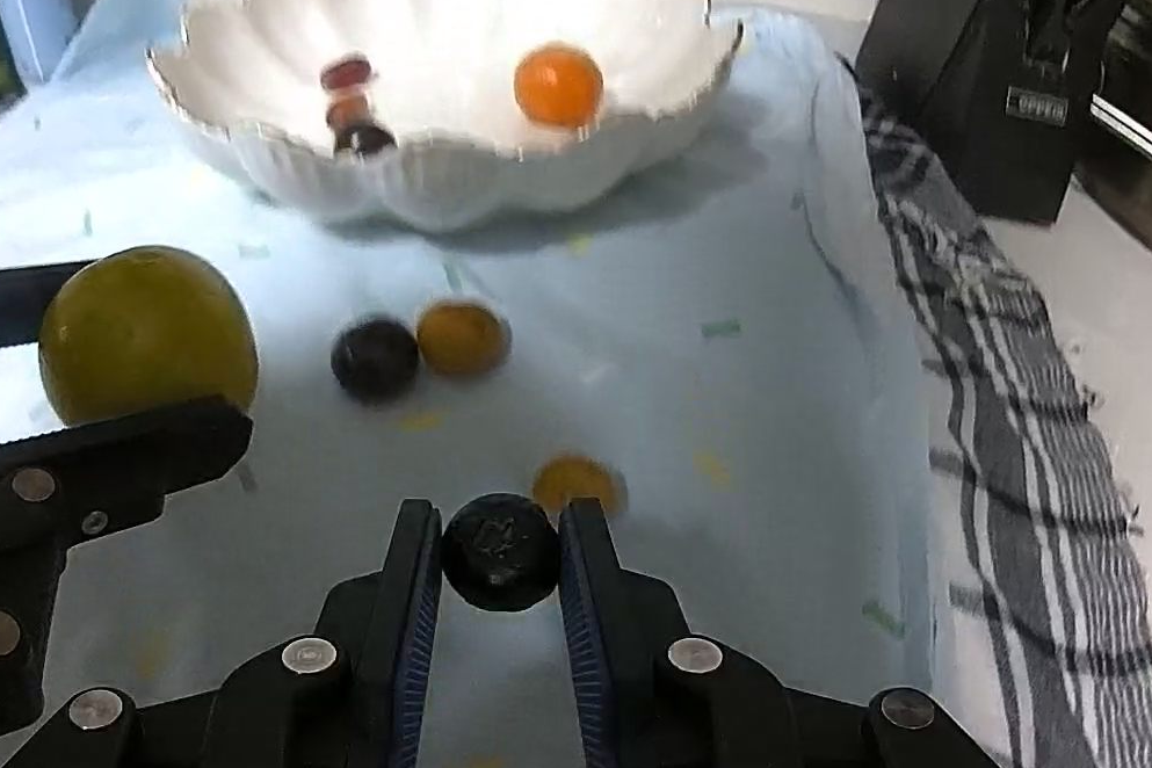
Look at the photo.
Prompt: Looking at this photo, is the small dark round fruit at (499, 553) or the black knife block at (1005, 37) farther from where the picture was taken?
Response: black knife block

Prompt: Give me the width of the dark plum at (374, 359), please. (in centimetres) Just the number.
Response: 3

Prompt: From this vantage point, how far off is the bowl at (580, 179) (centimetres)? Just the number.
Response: 25

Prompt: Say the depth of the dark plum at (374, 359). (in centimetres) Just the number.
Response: 22

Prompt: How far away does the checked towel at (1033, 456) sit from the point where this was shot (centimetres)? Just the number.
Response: 20

